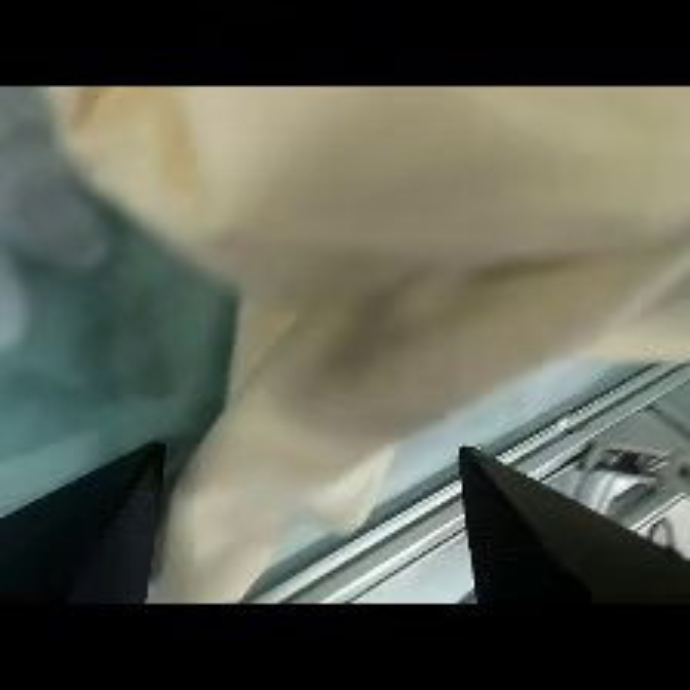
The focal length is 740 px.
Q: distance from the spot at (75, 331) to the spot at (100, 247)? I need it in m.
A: About 0.020 m
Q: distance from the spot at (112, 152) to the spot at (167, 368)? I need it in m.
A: About 0.057 m
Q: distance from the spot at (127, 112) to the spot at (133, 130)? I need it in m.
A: About 0.004 m
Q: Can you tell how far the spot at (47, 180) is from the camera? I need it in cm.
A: About 13.5 cm
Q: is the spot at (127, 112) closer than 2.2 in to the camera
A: No
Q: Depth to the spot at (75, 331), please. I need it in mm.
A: About 156 mm
